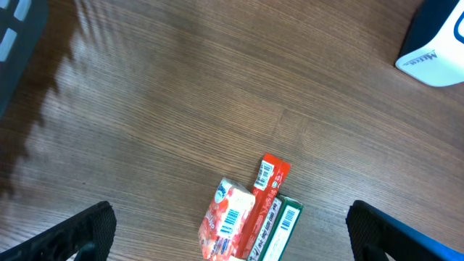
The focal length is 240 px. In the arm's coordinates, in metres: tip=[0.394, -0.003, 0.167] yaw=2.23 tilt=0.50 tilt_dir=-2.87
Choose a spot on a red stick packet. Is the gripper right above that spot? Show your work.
Red stick packet: at (274, 170)
Going straight down, the gripper lands at: (199, 160)
Error right in the image: about 0.088 m
Error up in the image: about -0.010 m
Image right, in the arm's axes = (cos(yaw), sin(yaw)) = (cos(2.23), sin(2.23)) = (-0.612, 0.790)
Image up, in the arm's axes = (-sin(yaw), cos(yaw)) = (-0.790, -0.612)
Move = error right * image right + error up * image up = 0.088 * (-0.612, 0.790) + (-0.010) * (-0.790, -0.612) = (-0.046, 0.076) m
Target = tip + move = (0.394, -0.003) + (-0.046, 0.076) = (0.348, 0.073) m
Length of the move = sqrt((-0.046)^2 + 0.076^2) = 0.089 m
Lined up (within 0.02 m)? 0.089 >= 0.02, so no
